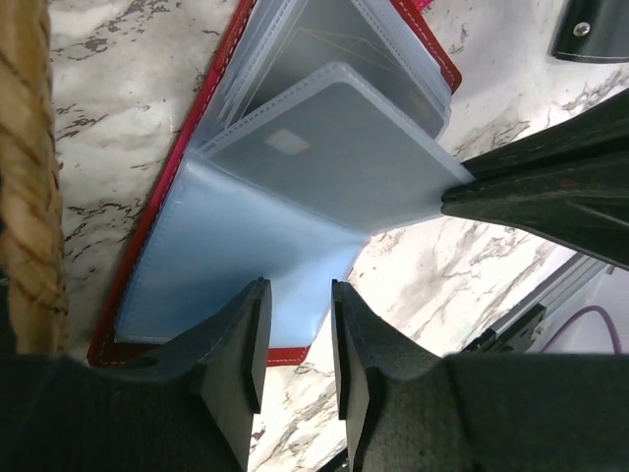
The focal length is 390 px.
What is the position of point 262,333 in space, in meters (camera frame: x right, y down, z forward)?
(-0.018, 0.030, 0.123)

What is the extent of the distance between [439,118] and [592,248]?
3.03 inches

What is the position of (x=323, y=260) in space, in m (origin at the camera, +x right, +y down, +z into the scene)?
(0.003, 0.008, 0.167)

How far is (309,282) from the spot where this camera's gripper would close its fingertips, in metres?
0.019

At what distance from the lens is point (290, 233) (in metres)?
0.150

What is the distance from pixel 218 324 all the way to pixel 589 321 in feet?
2.342

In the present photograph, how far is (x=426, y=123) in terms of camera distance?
160 millimetres

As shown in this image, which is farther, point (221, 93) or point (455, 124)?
point (455, 124)

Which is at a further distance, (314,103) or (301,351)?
(301,351)

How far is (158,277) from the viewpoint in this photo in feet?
0.409

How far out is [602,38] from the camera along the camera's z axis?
0.211m

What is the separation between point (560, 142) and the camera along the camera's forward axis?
0.112 metres

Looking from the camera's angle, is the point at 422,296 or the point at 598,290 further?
the point at 598,290

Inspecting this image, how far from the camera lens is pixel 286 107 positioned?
92 millimetres

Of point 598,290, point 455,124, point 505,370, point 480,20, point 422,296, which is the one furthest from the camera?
point 598,290

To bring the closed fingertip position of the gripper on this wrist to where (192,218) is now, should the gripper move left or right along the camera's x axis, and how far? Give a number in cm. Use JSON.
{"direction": "left", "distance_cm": 3.3}

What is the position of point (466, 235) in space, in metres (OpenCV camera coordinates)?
(0.099, -0.004, 0.257)

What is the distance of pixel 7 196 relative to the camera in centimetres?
4.6

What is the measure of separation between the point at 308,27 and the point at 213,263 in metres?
0.081

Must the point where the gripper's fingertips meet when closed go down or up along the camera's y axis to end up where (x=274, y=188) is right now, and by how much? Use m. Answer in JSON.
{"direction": "up", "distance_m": 0.037}

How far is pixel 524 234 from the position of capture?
12.66 inches

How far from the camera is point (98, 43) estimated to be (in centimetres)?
9.4

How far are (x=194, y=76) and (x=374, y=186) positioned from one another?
6.5cm

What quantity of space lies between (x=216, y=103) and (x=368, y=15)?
2.21 inches

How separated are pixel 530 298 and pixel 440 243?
0.773 ft

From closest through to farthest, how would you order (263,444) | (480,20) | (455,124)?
(480,20)
(455,124)
(263,444)

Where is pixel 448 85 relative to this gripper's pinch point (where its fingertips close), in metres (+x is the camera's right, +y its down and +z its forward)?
(0.066, -0.089, 0.024)
